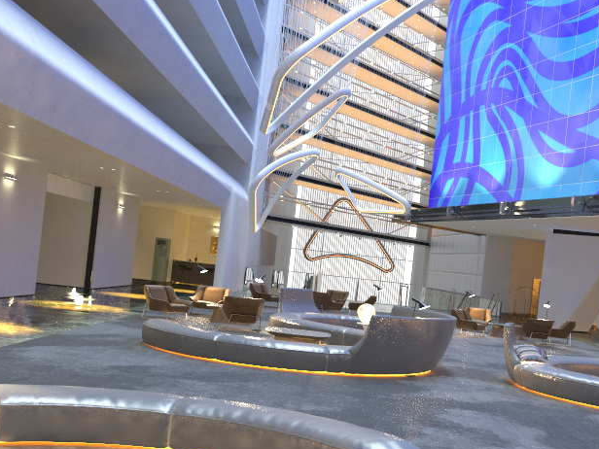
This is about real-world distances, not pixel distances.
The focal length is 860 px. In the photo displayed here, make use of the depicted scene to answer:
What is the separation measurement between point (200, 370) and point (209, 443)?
5.22 m

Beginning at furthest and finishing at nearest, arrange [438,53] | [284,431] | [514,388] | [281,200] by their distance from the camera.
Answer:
[438,53] → [281,200] → [514,388] → [284,431]

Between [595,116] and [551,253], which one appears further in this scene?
[551,253]

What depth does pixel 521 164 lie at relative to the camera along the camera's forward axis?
34731mm

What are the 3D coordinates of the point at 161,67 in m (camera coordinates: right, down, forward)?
(-3.39, -3.88, 21.74)

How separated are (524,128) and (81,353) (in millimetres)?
25979

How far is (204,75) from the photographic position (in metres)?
27.2

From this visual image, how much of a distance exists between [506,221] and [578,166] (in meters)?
5.37

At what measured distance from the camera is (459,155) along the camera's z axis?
40.8 metres

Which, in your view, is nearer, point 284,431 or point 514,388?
point 284,431

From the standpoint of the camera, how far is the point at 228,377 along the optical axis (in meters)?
11.8

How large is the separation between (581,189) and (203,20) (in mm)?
14277

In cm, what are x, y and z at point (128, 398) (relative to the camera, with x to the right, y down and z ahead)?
(-141, 145, 717)

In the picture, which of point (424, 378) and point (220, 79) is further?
point (220, 79)

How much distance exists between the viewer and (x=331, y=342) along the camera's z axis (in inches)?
687

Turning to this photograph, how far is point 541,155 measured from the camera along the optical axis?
33.3 metres

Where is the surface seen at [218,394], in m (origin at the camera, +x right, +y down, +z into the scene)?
(-0.97, 2.03, 10.31)

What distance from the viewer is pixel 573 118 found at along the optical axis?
103 ft

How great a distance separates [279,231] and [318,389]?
49845 millimetres

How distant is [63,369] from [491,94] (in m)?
30.5

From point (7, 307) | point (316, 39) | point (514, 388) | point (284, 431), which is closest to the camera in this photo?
point (284, 431)

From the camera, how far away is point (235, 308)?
61.9 feet

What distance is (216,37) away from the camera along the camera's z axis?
2893 cm
